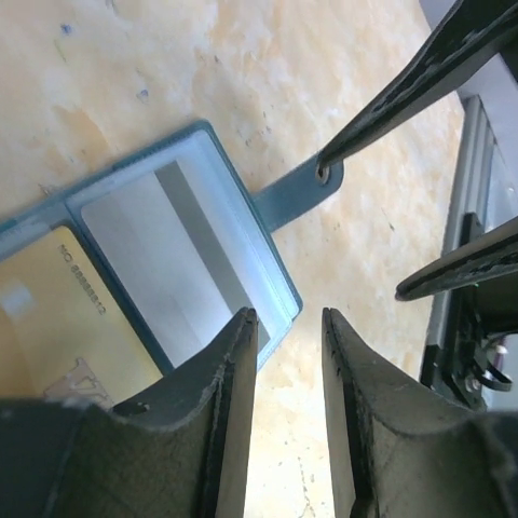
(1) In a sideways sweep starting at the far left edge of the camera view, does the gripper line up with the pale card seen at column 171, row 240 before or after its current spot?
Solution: Before
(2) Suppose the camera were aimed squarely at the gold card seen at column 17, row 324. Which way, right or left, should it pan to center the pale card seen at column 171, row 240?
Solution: Right
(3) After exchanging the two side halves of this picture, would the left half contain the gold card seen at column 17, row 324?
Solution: No
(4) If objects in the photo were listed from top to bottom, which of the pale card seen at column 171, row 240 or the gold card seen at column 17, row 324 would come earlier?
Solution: The pale card
